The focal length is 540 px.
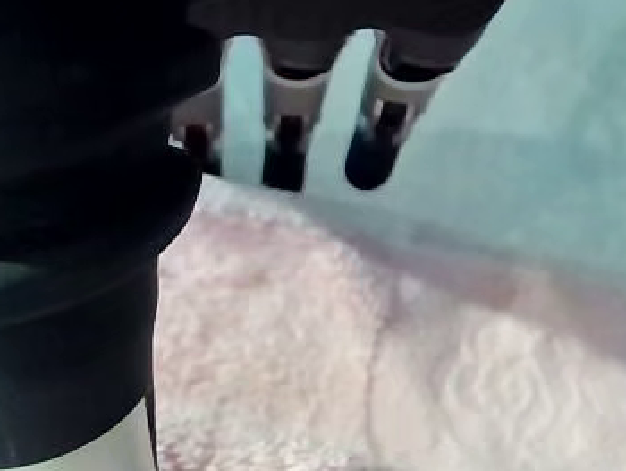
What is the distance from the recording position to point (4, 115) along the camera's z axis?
0.046 meters

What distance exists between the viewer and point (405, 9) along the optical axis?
0.260ft

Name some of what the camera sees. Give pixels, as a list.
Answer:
- towel (480,402)

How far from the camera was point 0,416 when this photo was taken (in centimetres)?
5.5

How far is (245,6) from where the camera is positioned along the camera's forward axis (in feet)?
0.234

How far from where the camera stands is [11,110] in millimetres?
46

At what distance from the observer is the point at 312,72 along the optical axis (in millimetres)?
106

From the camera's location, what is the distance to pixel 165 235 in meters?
0.060

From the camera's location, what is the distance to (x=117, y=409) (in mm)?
64
